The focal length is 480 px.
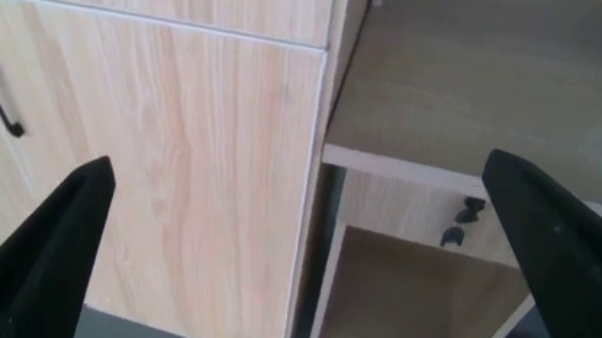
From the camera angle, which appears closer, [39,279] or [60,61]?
[39,279]

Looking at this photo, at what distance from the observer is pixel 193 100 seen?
0.557 m

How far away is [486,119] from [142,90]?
0.409 m

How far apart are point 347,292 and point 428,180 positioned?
1.791 feet

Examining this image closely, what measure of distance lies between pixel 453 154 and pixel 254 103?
224 mm

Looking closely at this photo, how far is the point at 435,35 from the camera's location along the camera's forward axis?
709 mm

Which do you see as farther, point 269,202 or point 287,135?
point 269,202

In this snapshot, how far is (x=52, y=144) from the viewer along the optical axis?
2.327 feet

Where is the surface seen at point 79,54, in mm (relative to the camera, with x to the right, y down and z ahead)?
(-268, -138, 560)

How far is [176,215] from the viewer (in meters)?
0.736

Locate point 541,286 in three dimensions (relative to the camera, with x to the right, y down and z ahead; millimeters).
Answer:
(52, 26, 109)

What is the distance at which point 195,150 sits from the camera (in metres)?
0.615

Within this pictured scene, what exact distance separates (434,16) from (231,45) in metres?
0.379

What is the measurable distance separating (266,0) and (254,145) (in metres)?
0.184

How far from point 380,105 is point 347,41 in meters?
0.087

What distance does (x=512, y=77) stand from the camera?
65.2 centimetres

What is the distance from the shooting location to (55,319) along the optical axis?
9.0 cm

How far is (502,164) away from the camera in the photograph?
128 mm

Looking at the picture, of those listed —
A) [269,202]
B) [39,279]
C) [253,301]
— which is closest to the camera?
[39,279]

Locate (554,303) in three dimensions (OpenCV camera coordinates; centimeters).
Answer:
(5.2, 2.8, 10.4)

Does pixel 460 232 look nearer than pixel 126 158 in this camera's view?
Yes

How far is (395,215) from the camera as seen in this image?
603mm

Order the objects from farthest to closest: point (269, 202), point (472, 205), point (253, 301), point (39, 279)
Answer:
1. point (253, 301)
2. point (269, 202)
3. point (472, 205)
4. point (39, 279)
